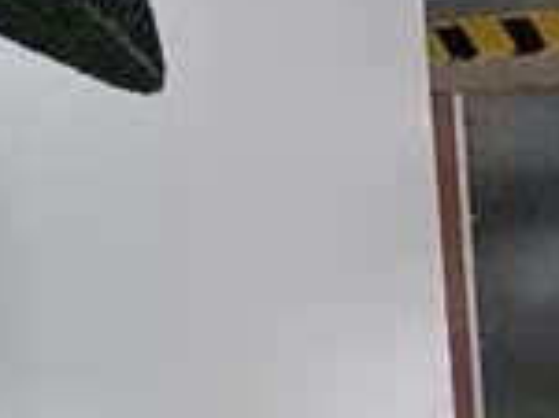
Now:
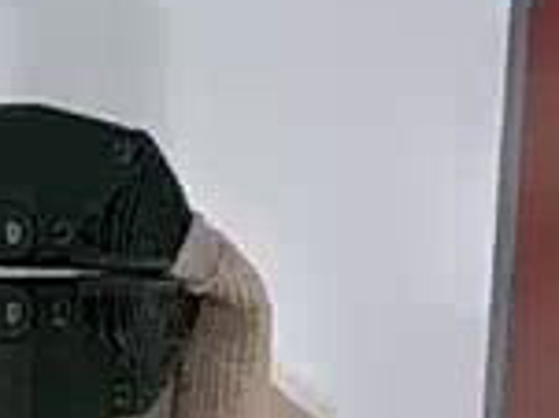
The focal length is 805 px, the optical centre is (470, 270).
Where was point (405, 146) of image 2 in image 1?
[376, 298]
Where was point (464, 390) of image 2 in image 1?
out of view
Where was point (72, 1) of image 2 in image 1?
[138, 175]
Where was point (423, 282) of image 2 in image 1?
out of view
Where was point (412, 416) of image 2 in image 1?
out of view
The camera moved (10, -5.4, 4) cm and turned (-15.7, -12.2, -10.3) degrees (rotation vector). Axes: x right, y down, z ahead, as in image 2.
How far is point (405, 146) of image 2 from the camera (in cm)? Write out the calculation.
Same point in image 1: (376, 298)
Lens distortion: small
Corrected for the turn = (376, 298) rotated by (15.7, 12.2, 10.3) degrees = (565, 72)
Shift in x = 565 - 405 = 160 px
Pixels from centre = 565 - 470 = 95 px
Depth = (focal length · move right - pixels from centre · move ahead) / shift = (805 · 10 - 95 · 4) / 160 = (8050 - 380) / 160 = 7670 / 160 = 47.9 cm
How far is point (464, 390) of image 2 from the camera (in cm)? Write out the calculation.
Same point in image 1: out of view, so can't triangulate
Estimated depth ≈ 60.4 cm
